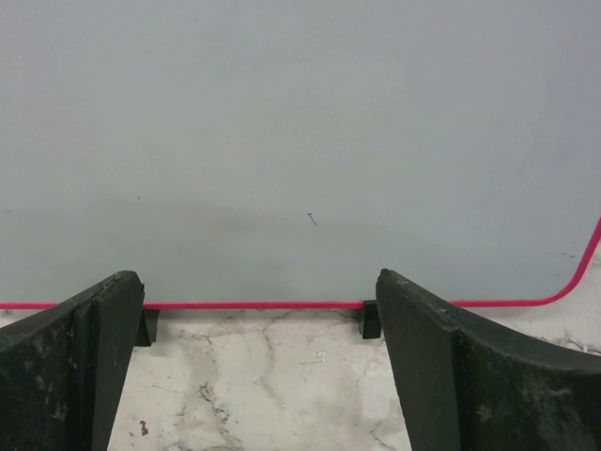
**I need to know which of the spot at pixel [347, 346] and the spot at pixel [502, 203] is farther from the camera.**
spot at pixel [347, 346]

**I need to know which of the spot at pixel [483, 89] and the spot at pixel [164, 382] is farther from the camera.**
spot at pixel [164, 382]

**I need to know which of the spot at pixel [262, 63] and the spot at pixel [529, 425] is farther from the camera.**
spot at pixel [262, 63]

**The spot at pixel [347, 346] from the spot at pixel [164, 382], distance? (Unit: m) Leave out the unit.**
0.133

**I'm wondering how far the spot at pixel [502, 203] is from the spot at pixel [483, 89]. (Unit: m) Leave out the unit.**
0.072

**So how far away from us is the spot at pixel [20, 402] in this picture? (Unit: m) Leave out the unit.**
0.073

